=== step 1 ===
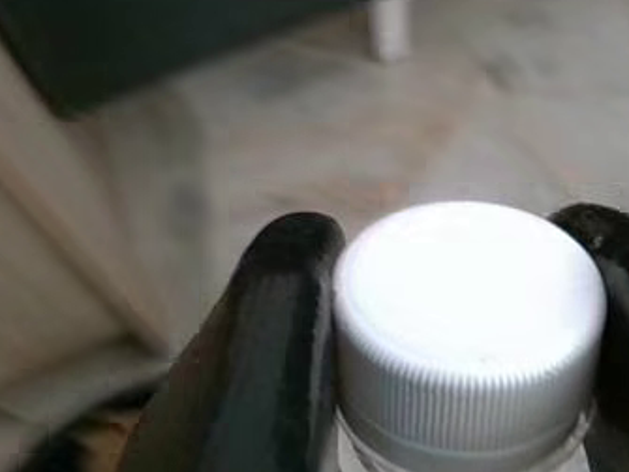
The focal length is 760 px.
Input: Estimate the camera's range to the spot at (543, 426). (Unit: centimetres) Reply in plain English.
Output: The camera sees the spot at (543, 426) at a depth of 7.4 centimetres.
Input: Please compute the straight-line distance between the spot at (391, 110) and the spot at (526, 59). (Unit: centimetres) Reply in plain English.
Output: A straight line from the spot at (391, 110) to the spot at (526, 59) would be 18.8 centimetres long.
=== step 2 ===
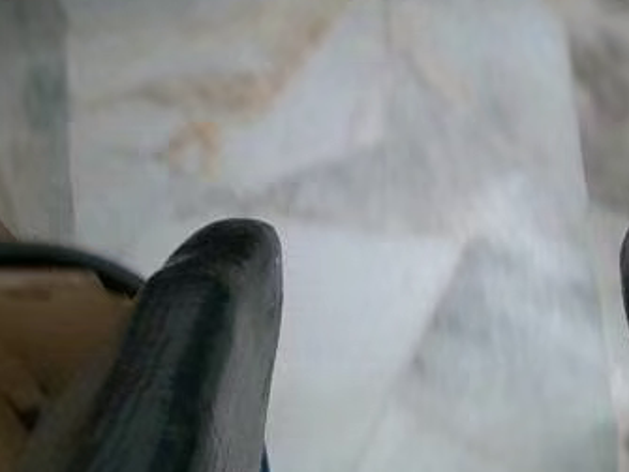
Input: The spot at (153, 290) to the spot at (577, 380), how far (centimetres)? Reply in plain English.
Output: Straight-line distance, the spot at (153, 290) to the spot at (577, 380): 75.3 centimetres.
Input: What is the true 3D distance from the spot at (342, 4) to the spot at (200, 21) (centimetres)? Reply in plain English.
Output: In the real scene, the spot at (342, 4) and the spot at (200, 21) are separated by 17.2 centimetres, point to point.
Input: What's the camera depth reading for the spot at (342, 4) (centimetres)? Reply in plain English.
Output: The spot at (342, 4) has a depth from the camera of 90.8 centimetres.
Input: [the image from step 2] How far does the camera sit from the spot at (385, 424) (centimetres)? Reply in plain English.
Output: The spot at (385, 424) is at a depth of 73.8 centimetres.
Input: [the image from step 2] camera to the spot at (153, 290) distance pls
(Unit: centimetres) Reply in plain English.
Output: Measured from the camera, the spot at (153, 290) is 7.4 centimetres away.
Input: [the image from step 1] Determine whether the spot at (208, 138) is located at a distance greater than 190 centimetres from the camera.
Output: No.
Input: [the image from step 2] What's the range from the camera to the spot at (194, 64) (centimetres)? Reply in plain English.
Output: From where the picture was taken, the spot at (194, 64) is about 87.5 centimetres away.
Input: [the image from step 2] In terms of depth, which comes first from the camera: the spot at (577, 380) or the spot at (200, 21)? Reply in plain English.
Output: From the camera's viewpoint, the closer of the spot at (577, 380) and the spot at (200, 21) is the spot at (577, 380).
